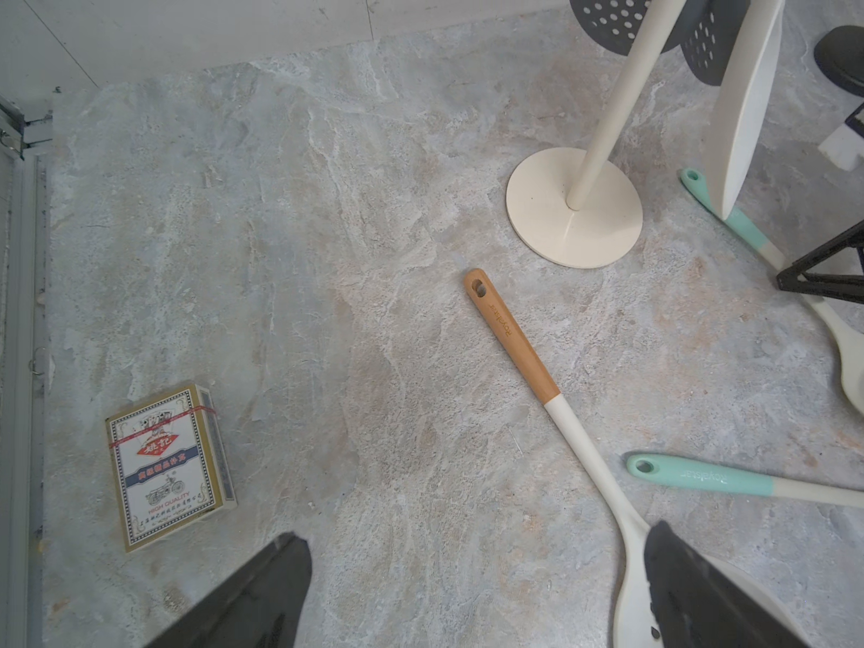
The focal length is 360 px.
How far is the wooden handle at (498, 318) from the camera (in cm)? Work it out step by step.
Real size ≈ 12.0 cm
Endpoints: (469, 271), (550, 399)
Size in the image = √((550 - 469)² + (399 - 271)²) = 151 px
Distance = focal length · real size / size in the image = 360 · 12.0 / 151 = 28.6 cm
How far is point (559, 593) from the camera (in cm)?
25.0
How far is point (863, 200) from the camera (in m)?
0.403
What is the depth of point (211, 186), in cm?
34.1
